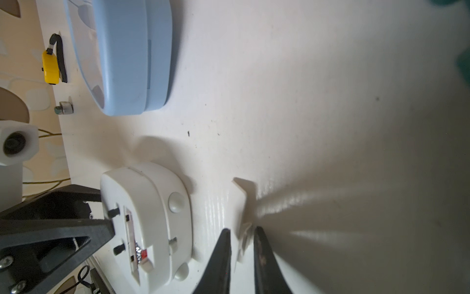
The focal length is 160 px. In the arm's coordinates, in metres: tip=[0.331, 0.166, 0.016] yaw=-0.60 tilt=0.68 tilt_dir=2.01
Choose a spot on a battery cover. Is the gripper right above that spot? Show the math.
Battery cover: pixel (244, 196)
Where the gripper would land: (244, 233)
Gap right in the image ≈ 0.001 m
Gap up in the image ≈ 0.022 m
Image right, in the arm's axes = (cos(yaw), sin(yaw)) = (cos(-0.60), sin(-0.60)) = (0.825, -0.565)
Image up, in the arm's axes = (-sin(yaw), cos(yaw)) = (0.565, 0.825)
Move = gap right × image right + gap up × image up = 0.001 × (0.825, -0.565) + 0.022 × (0.565, 0.825) = (0.013, 0.018) m
Goal = tip + move = (0.331, 0.166) + (0.013, 0.018) = (0.344, 0.184) m
Distance to move = √(0.013² + 0.018²) = 0.022 m
Lined up (within 0.02 m)? 0.022 ≥ 0.02, so no
